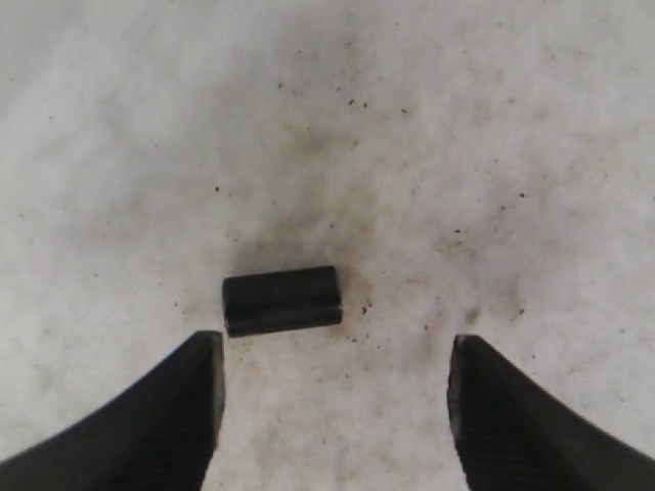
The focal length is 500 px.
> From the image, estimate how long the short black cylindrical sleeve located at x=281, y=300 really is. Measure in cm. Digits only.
3.4
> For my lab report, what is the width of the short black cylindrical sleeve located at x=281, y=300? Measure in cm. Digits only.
1.7
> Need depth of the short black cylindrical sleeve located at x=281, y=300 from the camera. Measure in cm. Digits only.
14.4
